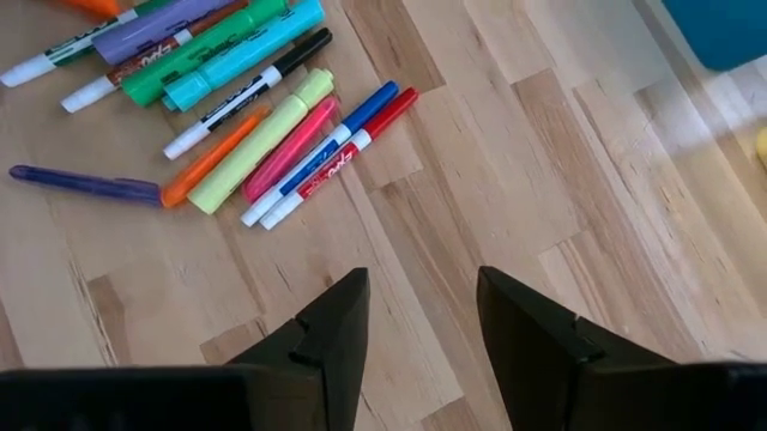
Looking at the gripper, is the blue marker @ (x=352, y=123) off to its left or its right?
Left.

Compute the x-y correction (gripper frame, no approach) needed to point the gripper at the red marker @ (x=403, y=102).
Left 0.1 cm, up 3.5 cm.

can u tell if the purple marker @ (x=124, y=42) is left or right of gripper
Left.

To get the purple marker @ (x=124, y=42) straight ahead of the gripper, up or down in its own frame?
Up.

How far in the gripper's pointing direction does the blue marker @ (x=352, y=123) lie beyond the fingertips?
Roughly 17.2 cm.

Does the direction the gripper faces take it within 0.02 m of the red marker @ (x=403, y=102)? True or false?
False.

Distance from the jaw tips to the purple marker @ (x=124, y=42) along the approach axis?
Roughly 17.9 cm.

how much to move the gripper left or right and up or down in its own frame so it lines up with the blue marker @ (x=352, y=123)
Left 3.5 cm, up 2.2 cm.

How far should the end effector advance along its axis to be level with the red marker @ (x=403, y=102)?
Roughly 18.6 cm.

